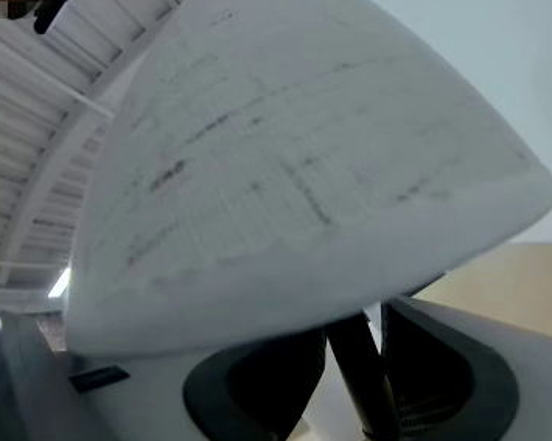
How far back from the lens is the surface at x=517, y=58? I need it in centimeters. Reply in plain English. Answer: The surface at x=517, y=58 lies at roughly 18.7 centimeters from the camera.
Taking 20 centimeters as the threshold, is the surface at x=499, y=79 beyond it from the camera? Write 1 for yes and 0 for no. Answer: 1
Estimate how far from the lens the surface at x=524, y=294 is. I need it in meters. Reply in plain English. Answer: The surface at x=524, y=294 lies at roughly 0.277 meters from the camera.
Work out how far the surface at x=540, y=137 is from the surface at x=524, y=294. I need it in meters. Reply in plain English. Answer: In the real scene, the surface at x=540, y=137 and the surface at x=524, y=294 are separated by 0.303 meters, point to point.
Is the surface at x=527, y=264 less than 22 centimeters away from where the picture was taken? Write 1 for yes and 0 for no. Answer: 0
